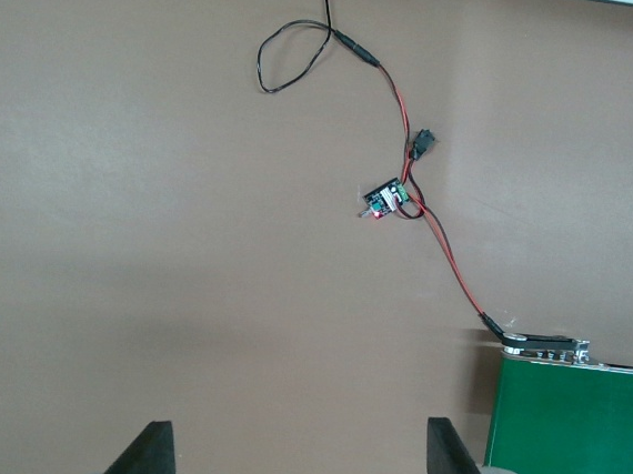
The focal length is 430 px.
Q1. What movement along the gripper's own three axes takes its tips to the small circuit board located at (384, 201)? I need it in inches.
A1. right by 3.1, then up by 4.4, then forward by 15.8

